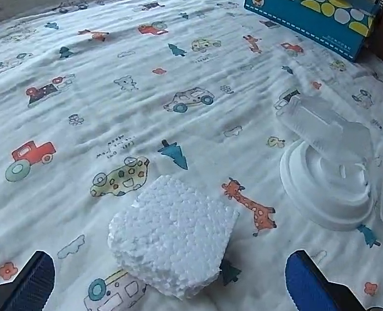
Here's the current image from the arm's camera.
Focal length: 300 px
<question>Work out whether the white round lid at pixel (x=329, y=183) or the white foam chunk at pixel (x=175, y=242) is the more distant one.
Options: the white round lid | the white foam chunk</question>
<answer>the white round lid</answer>
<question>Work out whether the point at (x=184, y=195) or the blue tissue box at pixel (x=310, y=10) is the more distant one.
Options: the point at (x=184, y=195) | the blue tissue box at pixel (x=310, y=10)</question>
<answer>the blue tissue box at pixel (x=310, y=10)</answer>
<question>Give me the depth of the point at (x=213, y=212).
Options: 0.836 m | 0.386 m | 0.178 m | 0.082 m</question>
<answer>0.178 m</answer>
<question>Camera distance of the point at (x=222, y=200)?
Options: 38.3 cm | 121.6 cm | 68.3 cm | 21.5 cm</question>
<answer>21.5 cm</answer>
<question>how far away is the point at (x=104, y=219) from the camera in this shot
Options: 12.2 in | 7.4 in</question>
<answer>7.4 in</answer>
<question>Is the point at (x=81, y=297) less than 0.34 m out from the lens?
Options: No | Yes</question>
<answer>Yes</answer>
